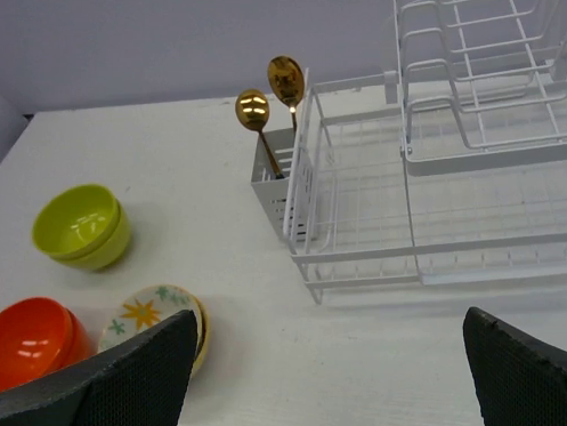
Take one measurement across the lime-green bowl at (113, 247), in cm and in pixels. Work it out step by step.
Actual span ≈ 8.7 cm
Edges: (75, 268), (129, 223)
Span in pixels = √((129 - 75)² + (268 - 223)²) = 70 px
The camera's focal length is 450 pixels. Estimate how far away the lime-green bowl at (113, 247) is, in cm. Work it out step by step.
Depth = focal length × actual span / span in pixels = 450 × 8.7 / 70 = 55.9 cm
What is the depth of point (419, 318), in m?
0.489
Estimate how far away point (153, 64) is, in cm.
76.3
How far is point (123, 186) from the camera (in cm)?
70.7
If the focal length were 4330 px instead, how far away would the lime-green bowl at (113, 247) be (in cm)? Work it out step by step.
Depth = focal length × actual span / span in pixels = 4330 × 8.7 / 70 = 538.2 cm
